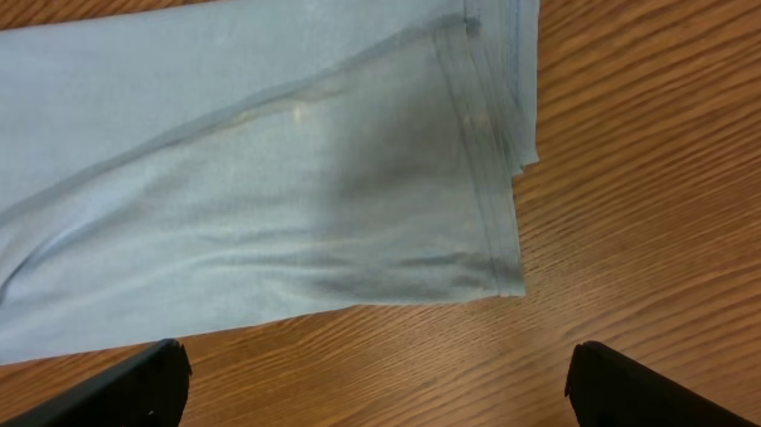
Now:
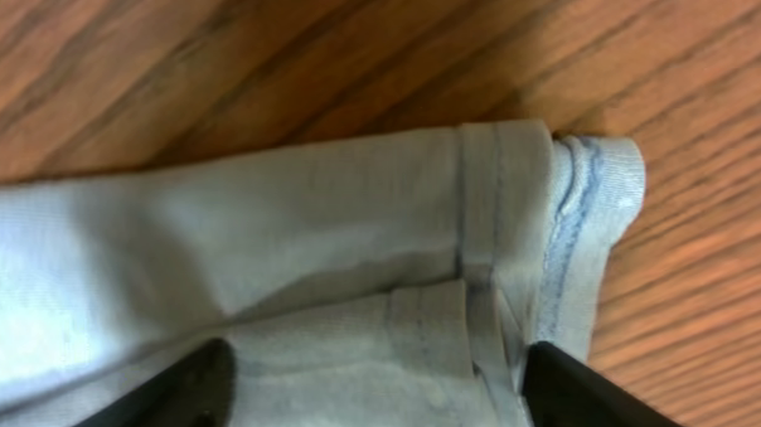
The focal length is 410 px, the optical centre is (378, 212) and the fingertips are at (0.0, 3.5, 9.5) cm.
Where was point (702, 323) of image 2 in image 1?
[589, 92]
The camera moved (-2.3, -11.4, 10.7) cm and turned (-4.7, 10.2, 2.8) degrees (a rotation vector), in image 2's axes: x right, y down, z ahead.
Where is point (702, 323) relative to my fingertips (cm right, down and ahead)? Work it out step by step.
In image 1: (589, 92)
Lens distortion: small
With the camera's turn undone = (589, 92) rotated by (4.7, -10.2, -2.8) degrees = (502, 56)
Parallax in y = 56 − 323 = -267 px
Pixels from centre = 56 − 212 = -156 px
Depth = (focal length × move down − pixels from centre × move ahead) / parallax = (410 × (-11.4) − (-156) × 10.7) / (-267) = (-4674 − (-1669.2)) / (-267) = -3004.8 / (-267) = 11.3 cm
Right of the camera ≈ 9.1 cm
Down from the camera ≈ 3.1 cm
Offset = (right, down, depth) − fingertips = (9.1, 3.1, 11.3) − (0.0, 3.5, 9.5) = (9.1, -0.4, 1.8) cm
Would the fingertips close on that exact spot? no
